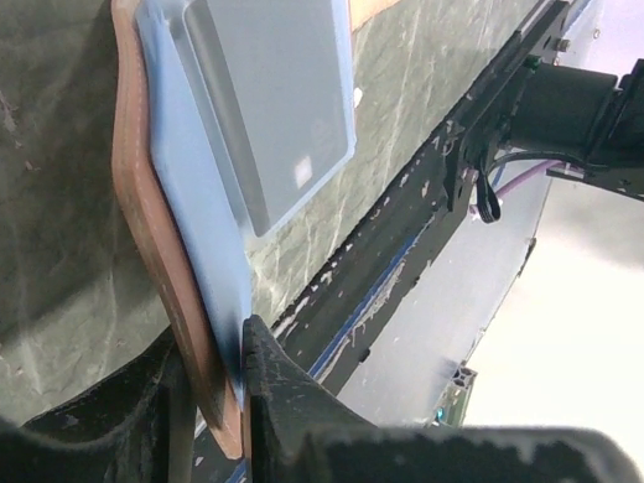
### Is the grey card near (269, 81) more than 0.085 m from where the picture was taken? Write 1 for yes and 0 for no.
1

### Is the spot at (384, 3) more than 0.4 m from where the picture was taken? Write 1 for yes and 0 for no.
0

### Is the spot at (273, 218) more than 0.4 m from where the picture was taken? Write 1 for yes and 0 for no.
0

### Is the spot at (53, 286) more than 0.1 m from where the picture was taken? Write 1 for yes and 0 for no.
1

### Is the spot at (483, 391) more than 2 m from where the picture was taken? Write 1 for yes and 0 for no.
0

